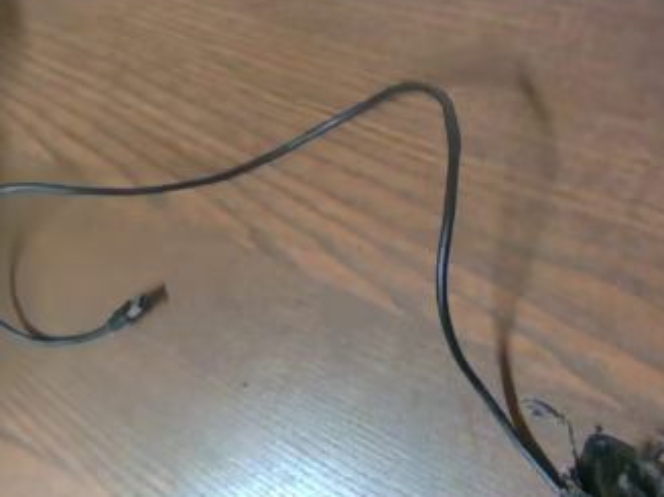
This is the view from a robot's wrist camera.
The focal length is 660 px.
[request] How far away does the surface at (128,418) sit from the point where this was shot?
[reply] Roughly 0.393 m.
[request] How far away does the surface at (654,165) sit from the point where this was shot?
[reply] Roughly 0.331 m.
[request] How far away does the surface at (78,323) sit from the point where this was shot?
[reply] Roughly 0.417 m.
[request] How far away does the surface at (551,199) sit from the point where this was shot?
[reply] Roughly 0.342 m.
